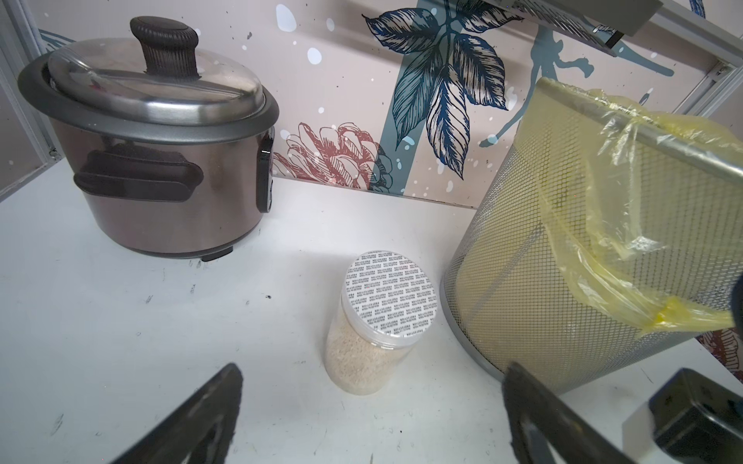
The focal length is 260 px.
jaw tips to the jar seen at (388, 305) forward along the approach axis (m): 0.10
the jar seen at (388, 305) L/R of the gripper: right
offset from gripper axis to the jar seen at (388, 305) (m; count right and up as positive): 0.02, -0.06
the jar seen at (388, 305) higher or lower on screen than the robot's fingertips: higher
